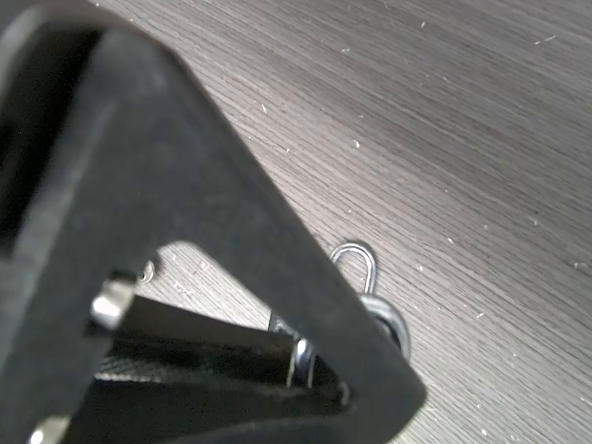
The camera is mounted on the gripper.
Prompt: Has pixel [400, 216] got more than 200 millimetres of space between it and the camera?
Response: yes

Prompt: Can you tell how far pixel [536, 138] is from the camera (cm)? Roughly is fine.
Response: about 23 centimetres

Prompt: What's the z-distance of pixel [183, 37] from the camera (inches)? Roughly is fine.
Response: about 11 inches

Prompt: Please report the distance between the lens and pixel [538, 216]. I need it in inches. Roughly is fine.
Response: about 9 inches

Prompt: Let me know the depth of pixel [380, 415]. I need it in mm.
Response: about 84 millimetres

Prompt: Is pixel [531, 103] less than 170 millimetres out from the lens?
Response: no

